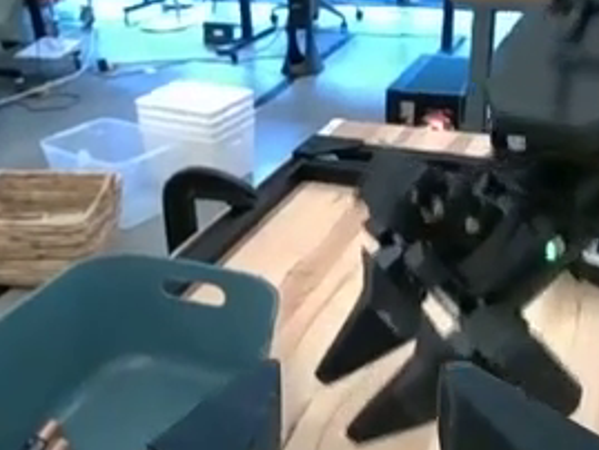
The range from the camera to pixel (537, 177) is 0.35 m.
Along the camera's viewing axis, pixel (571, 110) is 0.30 m out.
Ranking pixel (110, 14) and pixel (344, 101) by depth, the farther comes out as pixel (110, 14).
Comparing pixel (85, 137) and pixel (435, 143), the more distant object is pixel (85, 137).
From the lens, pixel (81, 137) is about 2.93 m away.
